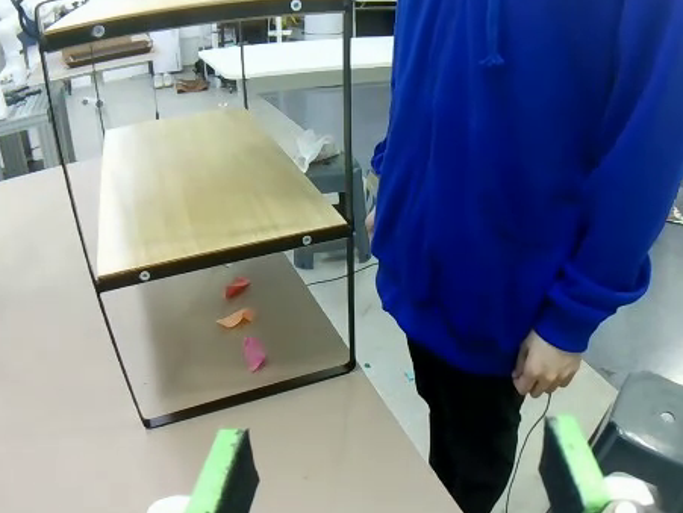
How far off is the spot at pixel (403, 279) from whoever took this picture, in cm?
70.8

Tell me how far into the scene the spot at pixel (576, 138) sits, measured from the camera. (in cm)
47.7

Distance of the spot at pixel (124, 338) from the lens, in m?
0.567

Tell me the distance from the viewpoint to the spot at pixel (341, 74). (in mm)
1813

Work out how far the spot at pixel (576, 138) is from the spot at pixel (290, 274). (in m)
0.377

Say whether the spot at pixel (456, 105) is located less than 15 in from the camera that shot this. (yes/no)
no

